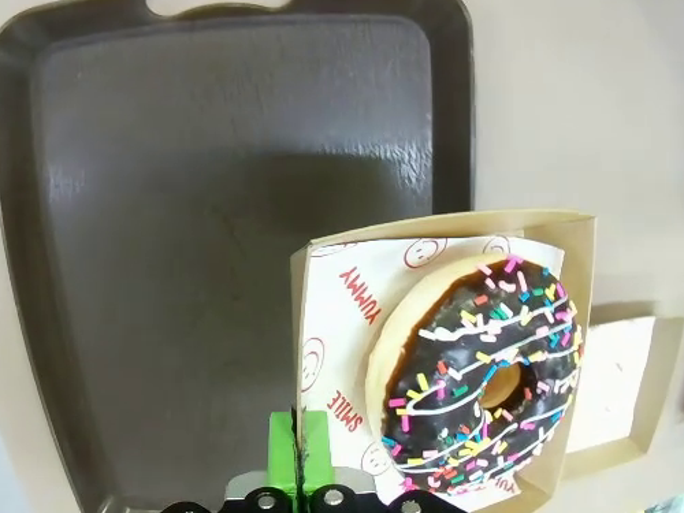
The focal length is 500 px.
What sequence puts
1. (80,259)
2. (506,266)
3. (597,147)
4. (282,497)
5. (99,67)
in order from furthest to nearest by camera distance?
1. (597,147)
2. (80,259)
3. (99,67)
4. (506,266)
5. (282,497)

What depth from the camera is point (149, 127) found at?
0.273 m

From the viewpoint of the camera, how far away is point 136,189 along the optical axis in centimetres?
28.1

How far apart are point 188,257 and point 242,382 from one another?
0.306 ft

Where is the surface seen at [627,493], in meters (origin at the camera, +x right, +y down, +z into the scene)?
(0.314, 0.249, 0.431)

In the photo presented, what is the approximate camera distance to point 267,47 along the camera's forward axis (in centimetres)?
27.2

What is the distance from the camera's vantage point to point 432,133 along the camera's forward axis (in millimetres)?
299

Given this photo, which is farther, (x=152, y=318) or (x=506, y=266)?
(x=152, y=318)

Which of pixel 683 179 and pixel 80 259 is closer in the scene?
pixel 80 259

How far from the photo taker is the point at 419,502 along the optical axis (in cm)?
9.8

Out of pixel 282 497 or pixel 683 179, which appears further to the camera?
pixel 683 179

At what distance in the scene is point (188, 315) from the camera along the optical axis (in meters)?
0.306

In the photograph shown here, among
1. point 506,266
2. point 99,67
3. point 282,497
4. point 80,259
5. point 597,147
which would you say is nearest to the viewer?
point 282,497

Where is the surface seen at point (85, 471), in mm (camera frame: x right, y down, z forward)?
(-195, 163, 317)

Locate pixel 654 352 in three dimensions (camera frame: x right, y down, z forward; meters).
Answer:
(0.279, 0.080, 0.373)

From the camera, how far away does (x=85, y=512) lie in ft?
1.022

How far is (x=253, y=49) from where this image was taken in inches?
10.68

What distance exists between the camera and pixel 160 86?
26.8cm

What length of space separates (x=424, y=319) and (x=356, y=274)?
2.5cm

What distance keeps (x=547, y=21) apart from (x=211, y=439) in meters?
0.377

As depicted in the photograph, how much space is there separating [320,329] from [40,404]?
283 mm

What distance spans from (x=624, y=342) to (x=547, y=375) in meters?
0.266

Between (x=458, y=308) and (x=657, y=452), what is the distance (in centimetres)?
44.7
